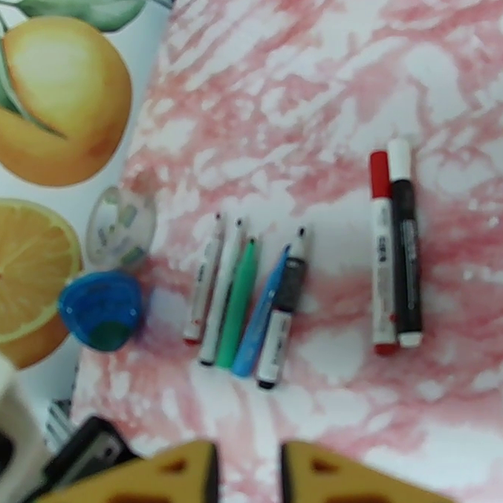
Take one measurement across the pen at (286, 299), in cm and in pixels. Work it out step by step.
True size: about 13.2 cm
Opposite edges: (264, 388), (304, 227)
Size in pixels = sqrt((304 - 264)^2 + (388 - 227)^2) = 166 px
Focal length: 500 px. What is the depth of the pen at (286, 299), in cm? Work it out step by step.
Distance from the camera = focal length * true size / size in pixels = 500 * 13.2 / 166 = 39.8 cm
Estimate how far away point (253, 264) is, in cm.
43.3
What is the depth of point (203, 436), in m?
0.430
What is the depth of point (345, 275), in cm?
36.2
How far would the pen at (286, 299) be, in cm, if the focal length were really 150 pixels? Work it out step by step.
Distance from the camera = focal length * true size / size in pixels = 150 * 13.2 / 166 = 11.9 cm
